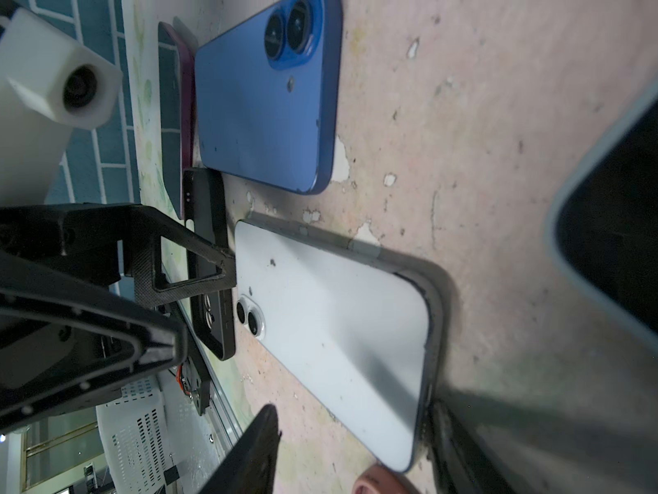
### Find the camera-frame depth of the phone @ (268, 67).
126 mm.

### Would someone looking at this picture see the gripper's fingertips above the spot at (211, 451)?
Yes.

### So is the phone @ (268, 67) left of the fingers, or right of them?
Left.

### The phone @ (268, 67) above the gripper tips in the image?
Yes.

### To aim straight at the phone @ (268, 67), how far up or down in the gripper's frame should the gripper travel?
Up 103 mm.

